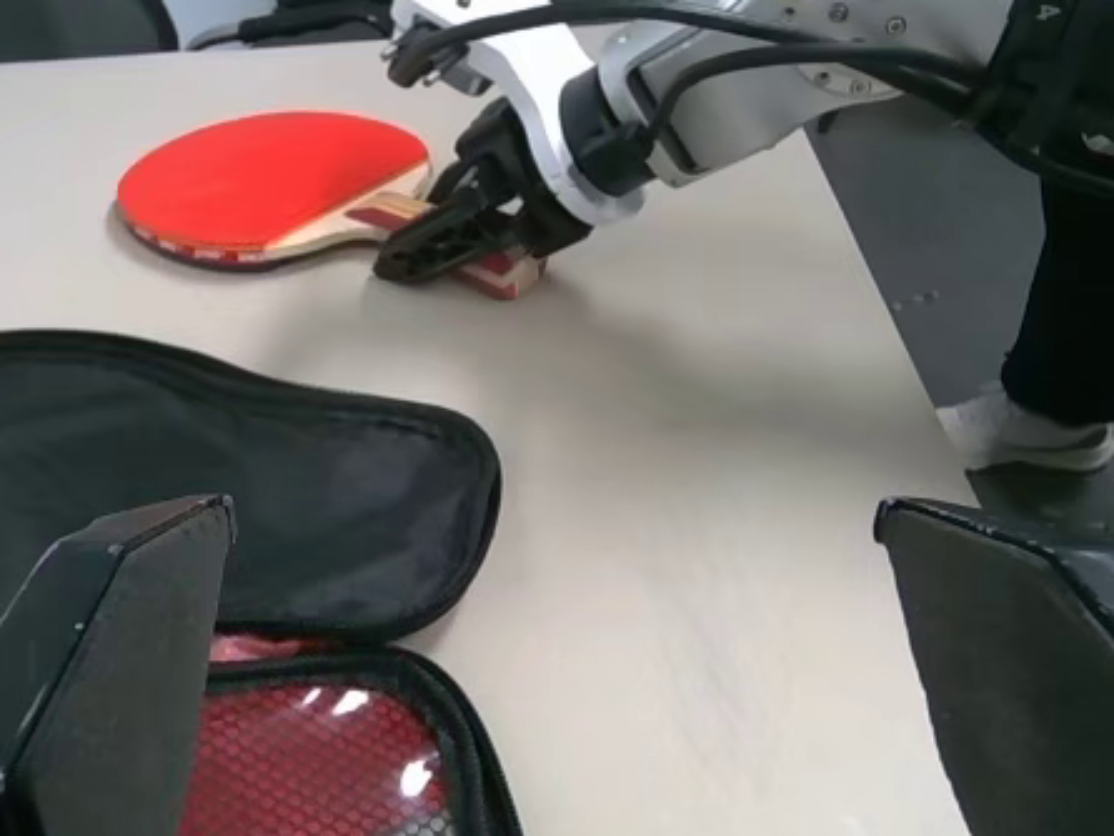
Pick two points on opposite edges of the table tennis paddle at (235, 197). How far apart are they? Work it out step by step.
Physical size ≈ 15.3 cm
Edge pixels: (120, 218), (428, 162)
Apparent size = sqrt((428 - 120)^2 + (218 - 162)^2) = 313 px
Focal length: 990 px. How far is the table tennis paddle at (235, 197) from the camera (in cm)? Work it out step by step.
Depth = focal length * physical size / apparent size = 990 * 15.3 / 313 = 48.4 cm
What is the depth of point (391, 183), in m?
0.482
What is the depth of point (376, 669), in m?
0.260
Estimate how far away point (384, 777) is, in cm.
23.9
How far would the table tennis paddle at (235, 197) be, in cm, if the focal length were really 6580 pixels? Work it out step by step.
Depth = focal length * physical size / apparent size = 6580 * 15.3 / 313 = 321.6 cm
